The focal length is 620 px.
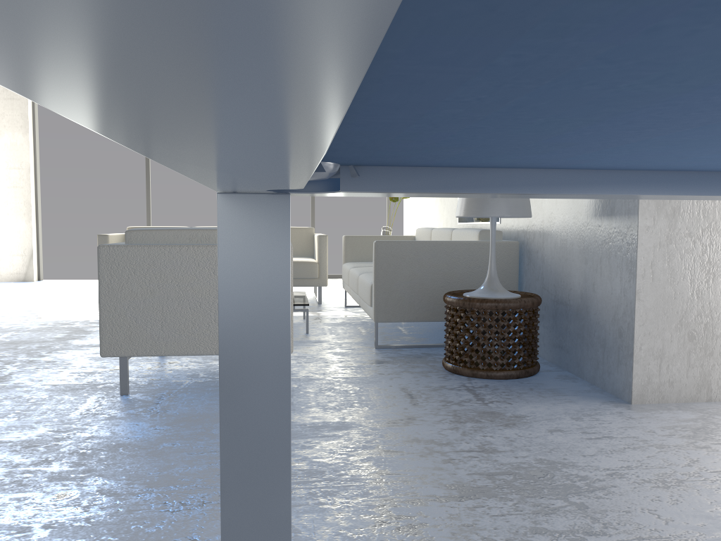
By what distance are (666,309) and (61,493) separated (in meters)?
2.10

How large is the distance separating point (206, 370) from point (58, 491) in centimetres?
132

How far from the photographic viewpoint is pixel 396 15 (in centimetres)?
24

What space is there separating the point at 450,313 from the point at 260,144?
8.47ft

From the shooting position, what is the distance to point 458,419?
2.17m

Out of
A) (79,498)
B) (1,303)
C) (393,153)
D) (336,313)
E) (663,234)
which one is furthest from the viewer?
(1,303)

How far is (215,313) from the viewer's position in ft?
8.08

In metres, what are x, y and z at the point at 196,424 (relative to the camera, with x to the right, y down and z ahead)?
(-0.55, 0.52, 2.11)

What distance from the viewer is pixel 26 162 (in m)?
7.20

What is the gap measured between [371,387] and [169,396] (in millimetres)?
811

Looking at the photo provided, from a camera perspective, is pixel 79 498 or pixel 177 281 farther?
pixel 177 281

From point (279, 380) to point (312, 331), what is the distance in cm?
308

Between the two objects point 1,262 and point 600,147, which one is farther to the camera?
point 1,262

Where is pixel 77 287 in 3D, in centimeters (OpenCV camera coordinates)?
(-300, 18, 663)

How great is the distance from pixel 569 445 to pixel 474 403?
501 mm

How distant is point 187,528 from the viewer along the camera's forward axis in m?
1.38

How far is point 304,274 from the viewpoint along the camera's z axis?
208 inches

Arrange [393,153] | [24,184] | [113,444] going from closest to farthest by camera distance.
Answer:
[393,153] → [113,444] → [24,184]

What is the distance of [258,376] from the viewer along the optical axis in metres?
0.90

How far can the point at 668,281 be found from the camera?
92.5 inches

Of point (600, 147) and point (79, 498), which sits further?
point (79, 498)

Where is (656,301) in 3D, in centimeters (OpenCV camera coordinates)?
(111, 12, 235)

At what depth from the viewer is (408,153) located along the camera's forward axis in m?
0.71
